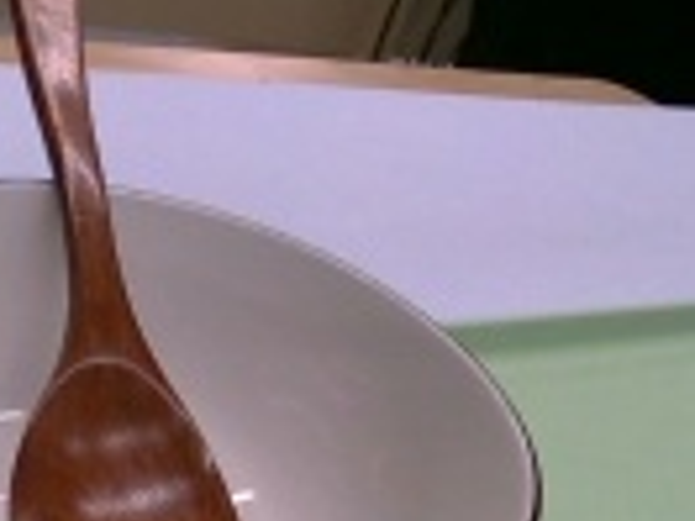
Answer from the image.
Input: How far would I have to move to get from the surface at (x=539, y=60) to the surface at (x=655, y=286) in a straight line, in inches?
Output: 50.6
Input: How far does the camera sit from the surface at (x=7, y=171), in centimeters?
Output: 38.6
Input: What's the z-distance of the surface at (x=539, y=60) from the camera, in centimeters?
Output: 173.3
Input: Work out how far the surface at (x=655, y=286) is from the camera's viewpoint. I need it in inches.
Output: 19.2
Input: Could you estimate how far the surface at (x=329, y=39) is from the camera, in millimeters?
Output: 2153
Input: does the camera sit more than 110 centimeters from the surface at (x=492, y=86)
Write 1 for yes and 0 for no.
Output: 0
